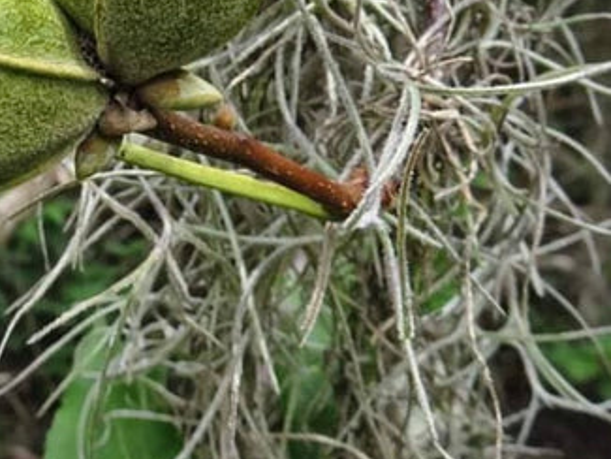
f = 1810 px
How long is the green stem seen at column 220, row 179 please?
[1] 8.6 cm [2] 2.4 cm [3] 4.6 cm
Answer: [2]
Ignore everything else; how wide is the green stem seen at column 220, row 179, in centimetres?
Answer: 0.2 cm
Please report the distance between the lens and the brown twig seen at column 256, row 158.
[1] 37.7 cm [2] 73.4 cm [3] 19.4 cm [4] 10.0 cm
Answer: [3]
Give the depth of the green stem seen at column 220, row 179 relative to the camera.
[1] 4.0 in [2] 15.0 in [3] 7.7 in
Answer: [3]
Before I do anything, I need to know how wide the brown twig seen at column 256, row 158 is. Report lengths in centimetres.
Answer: 0.3 cm
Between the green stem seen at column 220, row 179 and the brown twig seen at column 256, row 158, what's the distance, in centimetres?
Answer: 0.4 cm
